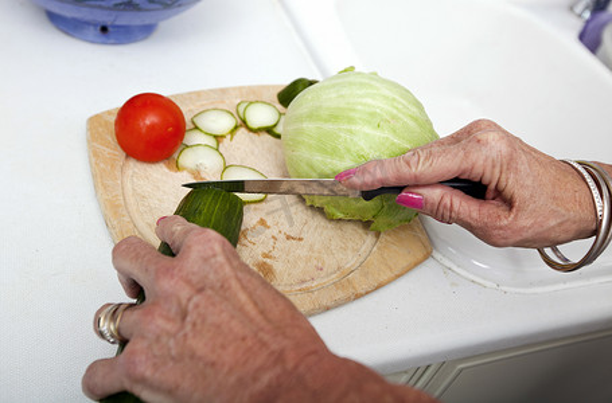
Input: How wide does the tomato seen at (x=149, y=126) measure?
[A] 81 millimetres
[B] 54 millimetres
Output: B
Input: What is the longest dimension of the knife?
[A] 221 millimetres
[B] 105 millimetres
[C] 153 millimetres
[D] 73 millimetres
Output: A
Input: Along whichever side is longest, how long is the cucumber slice seen at (x=201, y=160)?
[A] 11 millimetres
[B] 37 millimetres
[C] 6 millimetres
[D] 20 millimetres
Output: B
Input: Quick one: is the cabbage under 200 millimetres wide?
[A] Yes
[B] No
Output: A
Input: Looking at the picture, what's the actual width of the cucumber seen at (x=211, y=214)?
[A] 46 millimetres
[B] 28 millimetres
[C] 18 millimetres
[D] 11 millimetres
Output: A
Input: Please work out how wide the ring seen at (x=110, y=323) is.
[A] 22 millimetres
[B] 33 millimetres
[C] 49 millimetres
Output: A
Input: How far away does the knife sit from the point where this was shot?
[A] 1907 millimetres
[B] 588 millimetres
[C] 1059 millimetres
Output: B
Input: between the ring seen at (x=110, y=323) and the tomato seen at (x=149, y=126) which is further from camera
[A] the ring
[B] the tomato
Output: B
